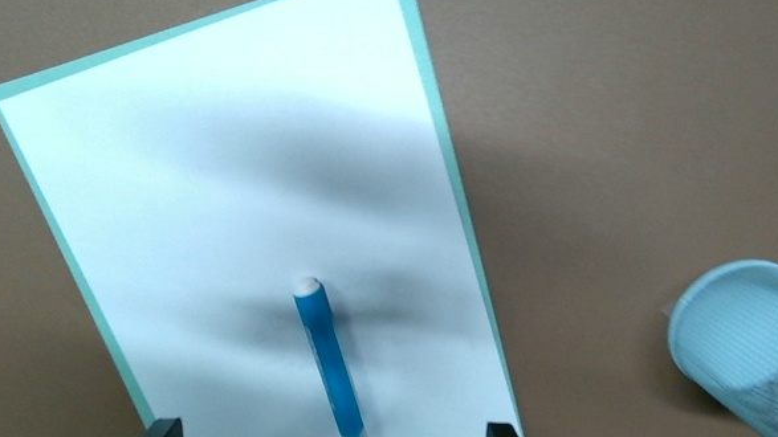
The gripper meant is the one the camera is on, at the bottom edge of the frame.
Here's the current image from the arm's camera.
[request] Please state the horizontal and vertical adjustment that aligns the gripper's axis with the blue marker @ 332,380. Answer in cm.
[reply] Left by 1.1 centimeters; down by 3.1 centimeters.
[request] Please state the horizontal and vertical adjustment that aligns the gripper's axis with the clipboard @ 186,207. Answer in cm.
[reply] Left by 8.9 centimeters; up by 6.8 centimeters.
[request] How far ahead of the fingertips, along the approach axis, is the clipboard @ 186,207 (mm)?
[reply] 123 millimeters.
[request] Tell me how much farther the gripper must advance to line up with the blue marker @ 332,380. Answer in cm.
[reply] 12.7 centimeters.
